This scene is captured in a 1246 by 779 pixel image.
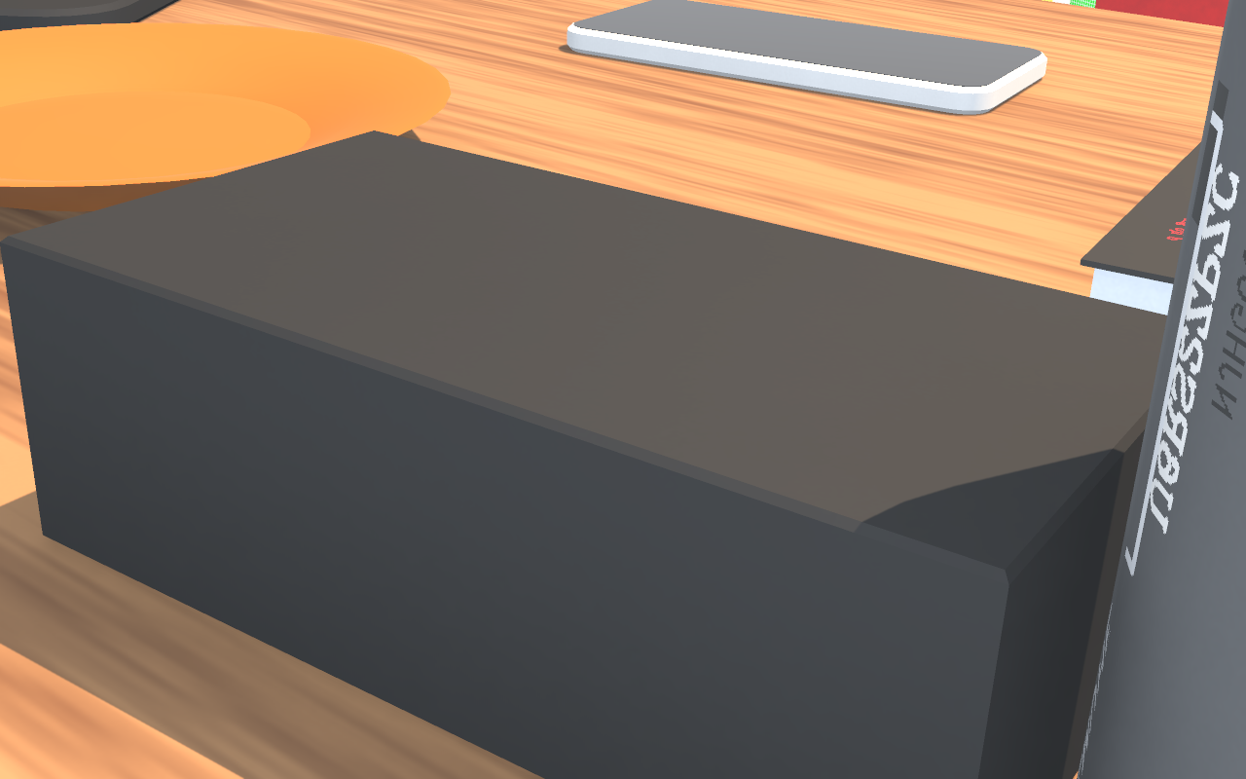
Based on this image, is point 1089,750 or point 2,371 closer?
point 1089,750

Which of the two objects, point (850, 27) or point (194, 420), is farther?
point (850, 27)

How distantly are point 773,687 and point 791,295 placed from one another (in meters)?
0.055

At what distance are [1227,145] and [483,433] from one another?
0.246 ft

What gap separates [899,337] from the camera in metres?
0.169

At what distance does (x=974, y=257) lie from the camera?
329mm

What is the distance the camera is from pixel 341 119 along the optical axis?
38.6 centimetres

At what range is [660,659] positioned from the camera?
149 mm

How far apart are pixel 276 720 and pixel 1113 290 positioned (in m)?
0.142

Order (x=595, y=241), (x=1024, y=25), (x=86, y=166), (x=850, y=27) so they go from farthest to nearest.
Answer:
(x=1024, y=25) > (x=850, y=27) > (x=86, y=166) > (x=595, y=241)

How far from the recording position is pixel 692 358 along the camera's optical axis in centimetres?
16.2

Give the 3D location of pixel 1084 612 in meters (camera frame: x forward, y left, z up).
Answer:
(0.151, -0.046, -0.022)

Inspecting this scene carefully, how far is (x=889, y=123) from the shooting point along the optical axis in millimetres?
431

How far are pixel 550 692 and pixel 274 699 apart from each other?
0.125ft

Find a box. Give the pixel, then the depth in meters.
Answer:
(595, 463), 0.145 meters

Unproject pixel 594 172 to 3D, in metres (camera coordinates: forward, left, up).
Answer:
(0.377, 0.007, 0.054)

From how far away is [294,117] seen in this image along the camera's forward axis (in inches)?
15.79

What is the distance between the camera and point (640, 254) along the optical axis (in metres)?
0.192
